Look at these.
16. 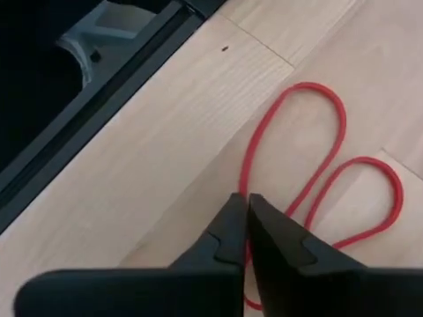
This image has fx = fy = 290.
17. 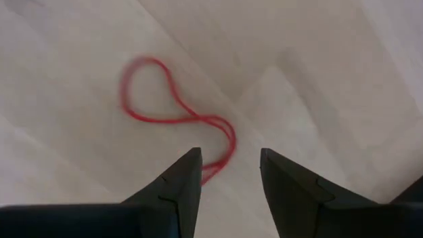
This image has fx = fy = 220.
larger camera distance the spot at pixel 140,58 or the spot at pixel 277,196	spot at pixel 140,58
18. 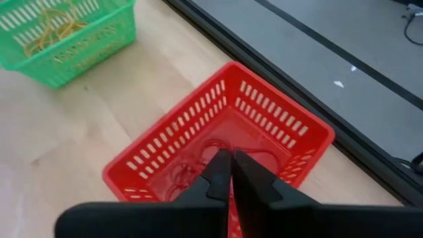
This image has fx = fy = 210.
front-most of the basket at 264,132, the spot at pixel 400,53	basket at 264,132
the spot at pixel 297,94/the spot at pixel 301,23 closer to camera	spot at pixel 297,94
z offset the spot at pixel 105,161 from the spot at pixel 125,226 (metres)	0.185
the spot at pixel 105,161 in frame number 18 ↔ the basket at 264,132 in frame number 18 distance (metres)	0.169
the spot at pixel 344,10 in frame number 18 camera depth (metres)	1.578
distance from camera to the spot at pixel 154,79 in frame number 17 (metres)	0.124
